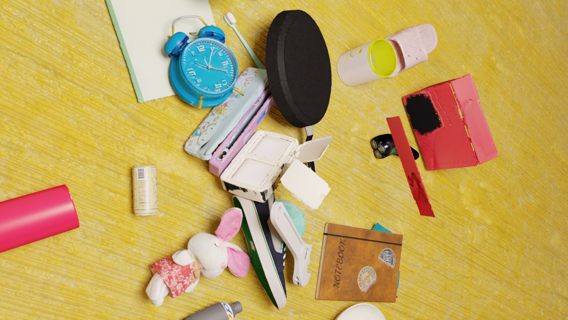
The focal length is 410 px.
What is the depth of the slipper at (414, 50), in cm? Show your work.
Edge pixels: (431, 25), (390, 76)
True span parallel to the image plane ≈ 16.4 cm
Apparent span = sqrt((431 - 390)^2 + (76 - 25)^2) = 65 px
Depth = focal length * true span / apparent span = 410 * 16.4 / 65 = 103.4 cm
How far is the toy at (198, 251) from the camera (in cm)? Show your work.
Edge pixels: (146, 291), (249, 256)
True span parallel to the image plane ≈ 18.4 cm
Apparent span = sqrt((249 - 146)^2 + (291 - 256)^2) = 109 px
Depth = focal length * true span / apparent span = 410 * 18.4 / 109 = 69.2 cm
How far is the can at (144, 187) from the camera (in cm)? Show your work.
Edge pixels: (144, 165), (145, 215)
True span parallel to the image plane ≈ 8.2 cm
Apparent span = sqrt((145 - 144)^2 + (215 - 165)^2) = 50 px
Depth = focal length * true span / apparent span = 410 * 8.2 / 50 = 67.2 cm
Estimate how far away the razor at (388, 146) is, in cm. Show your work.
Edge pixels: (373, 152), (418, 153)
True span parallel to the image plane ≈ 11.0 cm
Apparent span = sqrt((418 - 373)^2 + (153 - 152)^2) = 45 px
Depth = focal length * true span / apparent span = 410 * 11.0 / 45 = 100.2 cm
